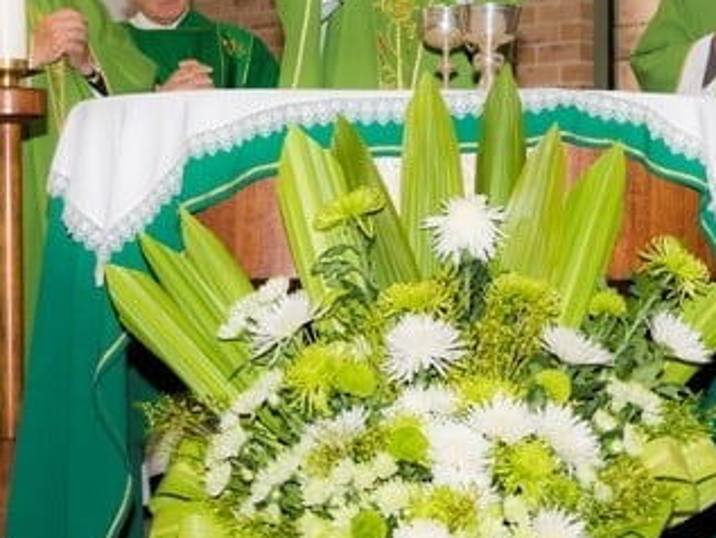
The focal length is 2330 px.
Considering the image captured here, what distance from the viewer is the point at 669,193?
4184 millimetres

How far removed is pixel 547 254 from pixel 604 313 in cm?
13

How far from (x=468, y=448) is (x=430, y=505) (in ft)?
0.33

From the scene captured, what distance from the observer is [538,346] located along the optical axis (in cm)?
362

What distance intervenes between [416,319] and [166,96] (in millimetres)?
747

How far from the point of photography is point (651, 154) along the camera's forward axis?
13.6 feet

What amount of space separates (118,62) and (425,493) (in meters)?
2.71

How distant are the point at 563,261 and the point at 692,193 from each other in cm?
52

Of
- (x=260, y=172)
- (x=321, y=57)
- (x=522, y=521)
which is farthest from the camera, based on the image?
(x=321, y=57)

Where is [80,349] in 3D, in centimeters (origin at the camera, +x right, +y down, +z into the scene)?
(-48, 14, 406)

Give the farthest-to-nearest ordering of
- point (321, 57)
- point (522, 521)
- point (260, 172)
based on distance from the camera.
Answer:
1. point (321, 57)
2. point (260, 172)
3. point (522, 521)

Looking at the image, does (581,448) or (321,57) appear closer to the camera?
(581,448)

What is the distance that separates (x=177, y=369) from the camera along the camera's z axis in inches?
152

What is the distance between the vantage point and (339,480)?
3.45 m

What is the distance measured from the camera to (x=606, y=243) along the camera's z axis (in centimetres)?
378

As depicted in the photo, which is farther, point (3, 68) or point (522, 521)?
point (3, 68)

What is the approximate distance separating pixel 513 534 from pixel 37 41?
6.76 feet

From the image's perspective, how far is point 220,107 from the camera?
3985 mm

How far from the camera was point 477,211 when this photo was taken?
3566 millimetres

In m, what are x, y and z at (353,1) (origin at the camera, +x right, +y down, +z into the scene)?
(-0.01, -0.63, 5.48)

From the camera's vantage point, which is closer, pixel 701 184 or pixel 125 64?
pixel 701 184

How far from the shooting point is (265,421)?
3639 mm

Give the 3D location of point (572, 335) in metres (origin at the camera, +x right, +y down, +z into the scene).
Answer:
(0.33, 0.10, 3.60)
